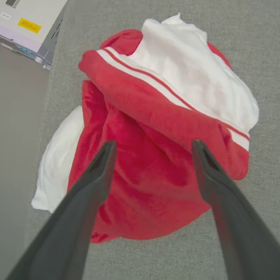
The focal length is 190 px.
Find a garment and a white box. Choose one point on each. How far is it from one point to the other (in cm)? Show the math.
Garment: at (147, 171), depth ≈ 13.1 cm
White box: at (14, 19), depth ≈ 45.0 cm
Gap in the image plane ≈ 44.4 cm
Depth gap = 45.0 - 13.1 = 31.9 cm
Distance = sqrt(gap in the image plane^2 + depth gap^2) = sqrt(44.4^2 + 31.9^2) = 54.7 cm
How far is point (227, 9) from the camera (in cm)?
20.9
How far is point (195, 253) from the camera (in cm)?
18.8
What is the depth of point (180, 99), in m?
0.16
